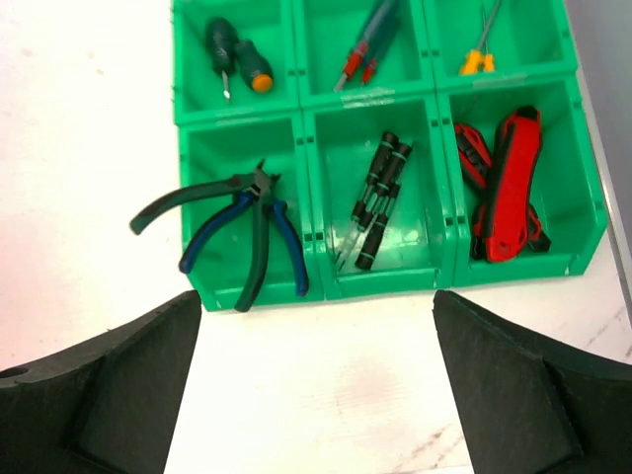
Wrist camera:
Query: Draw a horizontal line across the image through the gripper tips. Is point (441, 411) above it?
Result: no
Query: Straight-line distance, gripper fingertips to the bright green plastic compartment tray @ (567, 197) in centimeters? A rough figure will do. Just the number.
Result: 30
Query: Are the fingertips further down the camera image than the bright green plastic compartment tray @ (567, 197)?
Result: yes
